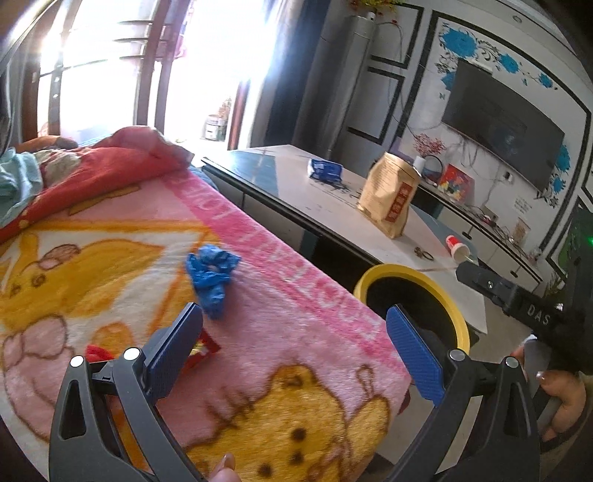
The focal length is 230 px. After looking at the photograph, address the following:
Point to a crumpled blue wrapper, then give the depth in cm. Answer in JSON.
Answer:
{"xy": [211, 273], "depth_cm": 22.9}

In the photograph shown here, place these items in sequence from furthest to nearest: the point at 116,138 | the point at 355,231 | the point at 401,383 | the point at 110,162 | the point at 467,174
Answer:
the point at 467,174
the point at 355,231
the point at 116,138
the point at 110,162
the point at 401,383

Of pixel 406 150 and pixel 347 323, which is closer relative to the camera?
pixel 347 323

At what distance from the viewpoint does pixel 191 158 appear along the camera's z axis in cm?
44.8

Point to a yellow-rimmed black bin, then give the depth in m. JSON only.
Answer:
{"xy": [419, 282], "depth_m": 0.458}

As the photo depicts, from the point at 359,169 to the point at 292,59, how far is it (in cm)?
135.5

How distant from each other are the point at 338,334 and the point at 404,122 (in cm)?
231.4

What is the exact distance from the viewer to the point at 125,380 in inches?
1.85

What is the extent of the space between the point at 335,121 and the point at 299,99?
41.8cm

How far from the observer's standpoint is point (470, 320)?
19.77 inches

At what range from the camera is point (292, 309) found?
0.25 meters

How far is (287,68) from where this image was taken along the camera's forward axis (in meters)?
1.41

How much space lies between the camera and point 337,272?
28.26 inches

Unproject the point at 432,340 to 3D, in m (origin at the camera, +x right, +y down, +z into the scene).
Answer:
(0.056, 0.039, 0.075)

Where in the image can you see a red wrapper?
[200,349]

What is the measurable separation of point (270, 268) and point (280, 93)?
1766 millimetres

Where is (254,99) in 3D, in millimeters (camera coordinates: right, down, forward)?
(-327, -1141, 1528)

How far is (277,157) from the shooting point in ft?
3.74

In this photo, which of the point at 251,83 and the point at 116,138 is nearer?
the point at 116,138

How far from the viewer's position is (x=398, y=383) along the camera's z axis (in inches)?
7.83
